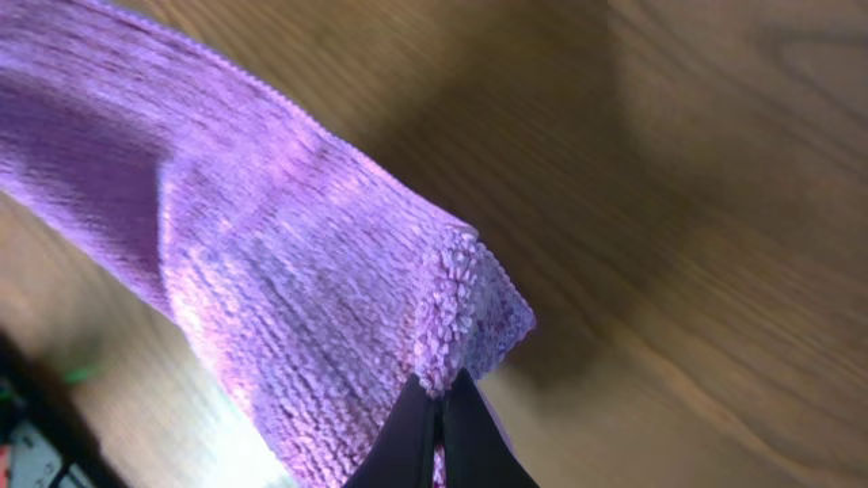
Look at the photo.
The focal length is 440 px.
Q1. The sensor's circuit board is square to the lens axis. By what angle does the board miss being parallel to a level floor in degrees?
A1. 14°.

